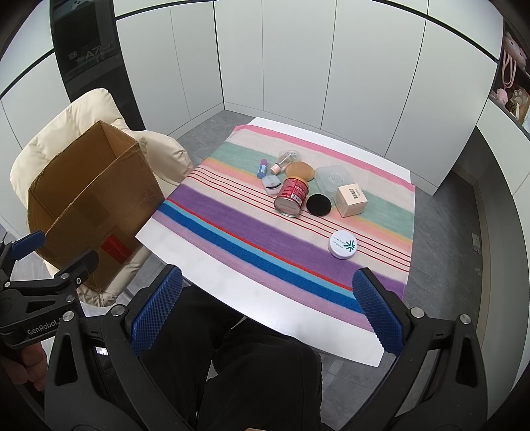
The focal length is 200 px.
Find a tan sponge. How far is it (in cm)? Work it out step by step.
Pixel: (300, 170)
Edge pixels: (286, 167), (314, 174)
Size in pixels = √((314 - 286)² + (174 - 167)²) = 29 px
True size ≈ 6.9 cm
Depth = focal length × true size / size in pixels = 200 × 6.9 / 29 = 47.6 cm
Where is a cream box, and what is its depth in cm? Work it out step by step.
Pixel: (352, 200)
Edge pixels: (347, 184), (354, 215)
Size in pixels = √((354 - 347)² + (215 - 184)²) = 32 px
True size ≈ 6.5 cm
Depth = focal length × true size / size in pixels = 200 × 6.5 / 32 = 40.6 cm
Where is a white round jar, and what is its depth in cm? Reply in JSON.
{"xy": [343, 244], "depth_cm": 35.1}
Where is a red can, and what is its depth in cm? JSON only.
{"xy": [292, 196], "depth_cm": 37.2}
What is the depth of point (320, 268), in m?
0.343
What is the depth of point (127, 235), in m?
0.371
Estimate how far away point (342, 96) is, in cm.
101.0
